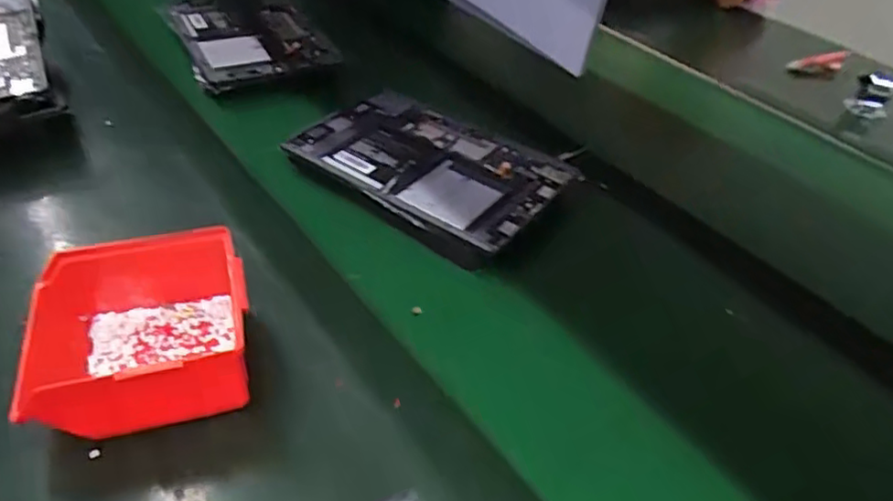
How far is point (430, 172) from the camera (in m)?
0.633
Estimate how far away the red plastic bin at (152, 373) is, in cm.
43.2
